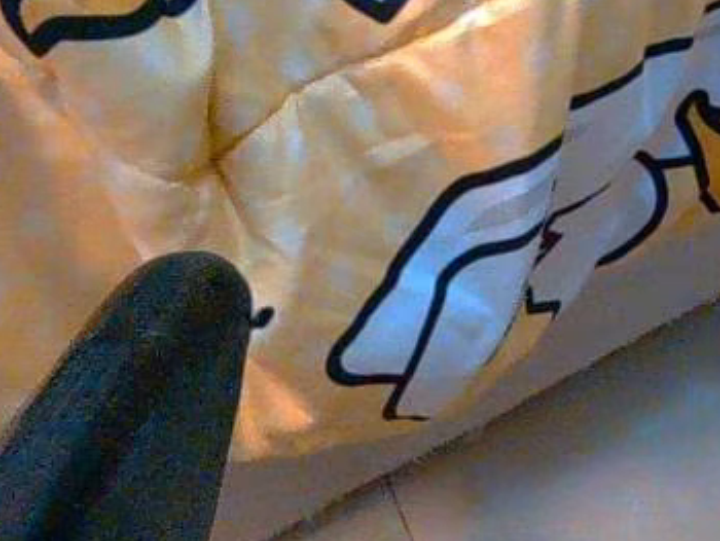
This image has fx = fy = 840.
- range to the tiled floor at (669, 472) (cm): 66.9
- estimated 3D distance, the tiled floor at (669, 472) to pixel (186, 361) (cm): 66.5
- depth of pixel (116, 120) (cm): 23.5
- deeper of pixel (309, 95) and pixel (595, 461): pixel (595, 461)
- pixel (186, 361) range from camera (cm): 8.2
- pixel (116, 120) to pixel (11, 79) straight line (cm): 3.8
